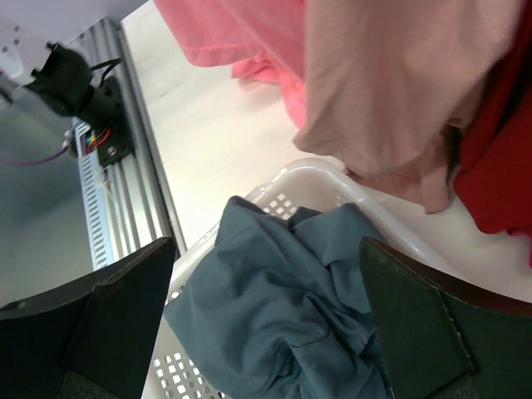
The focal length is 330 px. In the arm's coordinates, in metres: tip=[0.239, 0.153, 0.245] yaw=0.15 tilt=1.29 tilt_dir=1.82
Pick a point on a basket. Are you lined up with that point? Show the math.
Basket: pixel (311, 183)
Spot straight below the gripper: (317, 285)
Offset right in the picture ≈ -0.004 m
Offset up in the picture ≈ 0.099 m
Picture right, in the arm's axes = (cos(yaw), sin(yaw)) = (cos(0.15), sin(0.15)) = (0.989, 0.149)
Picture up, in the arm's axes = (-sin(yaw), cos(yaw)) = (-0.149, 0.989)
Move = offset right × picture right + offset up × picture up = -0.004 × (0.989, 0.149) + 0.099 × (-0.149, 0.989) = (-0.019, 0.097) m
Goal = tip + move = (0.239, 0.153) + (-0.019, 0.097) = (0.220, 0.250) m
Length of the move = √((-0.019)² + 0.097²) = 0.099 m
Lined up (within 0.02 m)? 0.099 ≥ 0.02, so no
